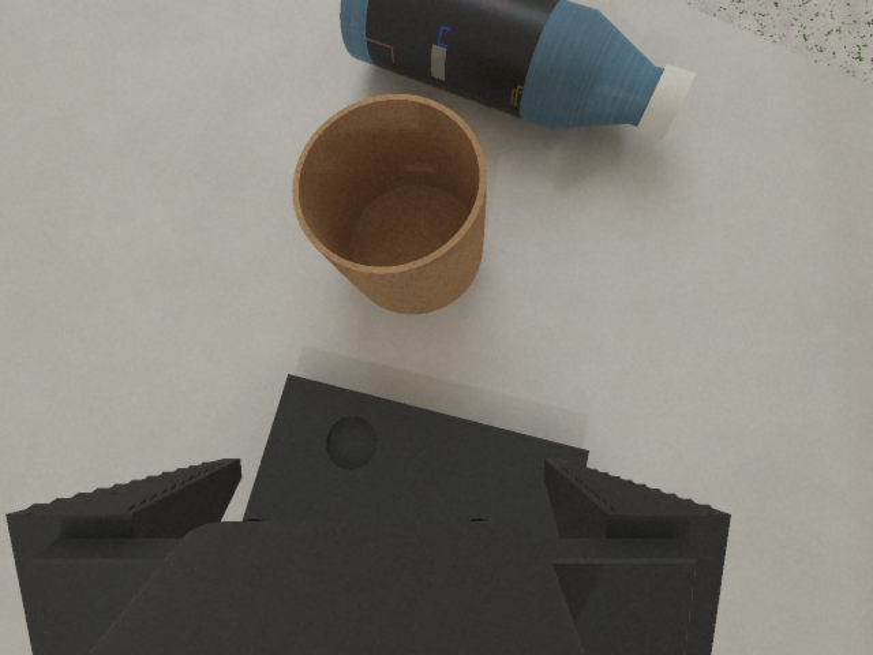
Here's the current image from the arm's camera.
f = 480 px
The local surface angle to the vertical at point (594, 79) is 45°.
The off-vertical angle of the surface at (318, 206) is 1°.
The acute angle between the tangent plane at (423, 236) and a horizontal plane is 0°.
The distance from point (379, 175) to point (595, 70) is 10.8 centimetres.
